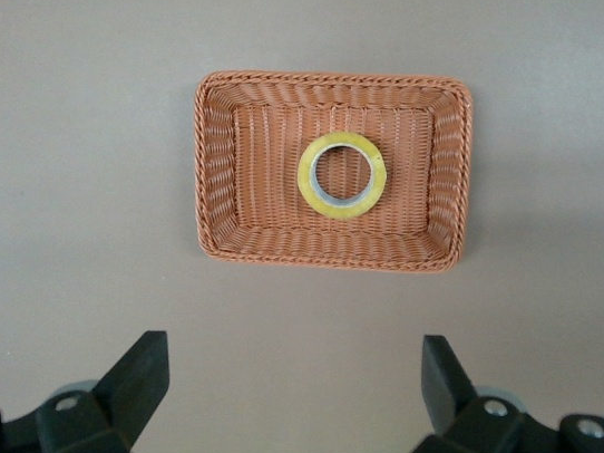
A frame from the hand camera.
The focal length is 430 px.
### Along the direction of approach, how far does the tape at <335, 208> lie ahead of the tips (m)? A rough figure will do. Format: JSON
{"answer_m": 0.40}

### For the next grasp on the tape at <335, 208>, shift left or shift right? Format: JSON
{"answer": "right"}

